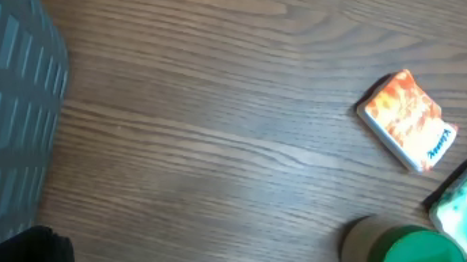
In reality, the packet located at column 401, row 114 is 2.1 in wide.
The physical length of the packet located at column 401, row 114 comes to roughly 3.0 in.
The camera is separated from the packet located at column 401, row 114 by 14.4 in.
